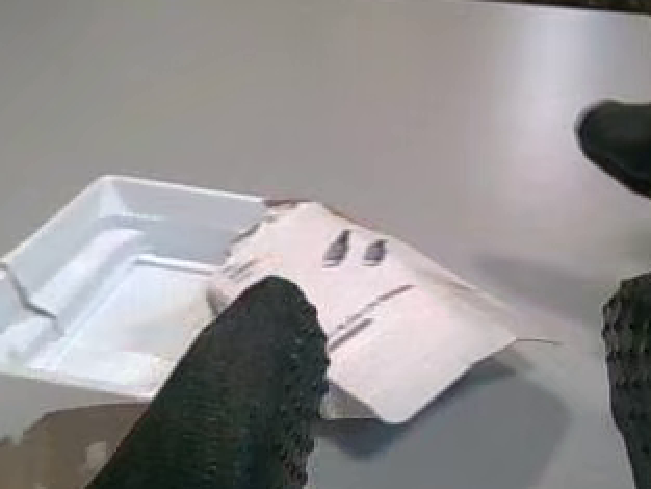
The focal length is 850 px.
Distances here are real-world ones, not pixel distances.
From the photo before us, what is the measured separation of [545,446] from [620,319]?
212 mm

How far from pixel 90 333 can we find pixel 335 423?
112mm

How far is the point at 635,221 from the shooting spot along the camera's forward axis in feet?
1.406

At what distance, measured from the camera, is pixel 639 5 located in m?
0.986

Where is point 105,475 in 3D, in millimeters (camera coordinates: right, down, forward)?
(-17, 18, 69)

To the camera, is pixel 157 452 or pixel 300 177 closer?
pixel 157 452

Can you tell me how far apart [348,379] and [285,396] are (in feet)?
0.690

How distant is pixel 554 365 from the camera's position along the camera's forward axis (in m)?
0.333

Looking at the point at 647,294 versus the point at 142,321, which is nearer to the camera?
the point at 647,294

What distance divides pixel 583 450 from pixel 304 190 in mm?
223

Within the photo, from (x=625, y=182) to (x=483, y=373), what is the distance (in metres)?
0.095

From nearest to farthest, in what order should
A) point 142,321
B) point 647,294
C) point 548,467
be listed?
point 647,294 < point 548,467 < point 142,321

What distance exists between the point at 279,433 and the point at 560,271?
0.337 metres

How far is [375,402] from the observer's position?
0.276 m

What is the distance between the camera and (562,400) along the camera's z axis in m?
0.314

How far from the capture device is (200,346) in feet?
0.273

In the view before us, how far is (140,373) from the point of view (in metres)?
0.332

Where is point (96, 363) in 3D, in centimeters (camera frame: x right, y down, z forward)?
(-8.8, 4.7, 33.7)

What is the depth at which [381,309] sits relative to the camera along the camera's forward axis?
0.992 ft

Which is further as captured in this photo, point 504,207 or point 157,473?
point 504,207

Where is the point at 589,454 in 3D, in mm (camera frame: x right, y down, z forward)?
(93, 74, 290)

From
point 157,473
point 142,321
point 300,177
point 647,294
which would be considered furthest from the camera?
point 300,177

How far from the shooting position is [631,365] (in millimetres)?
92
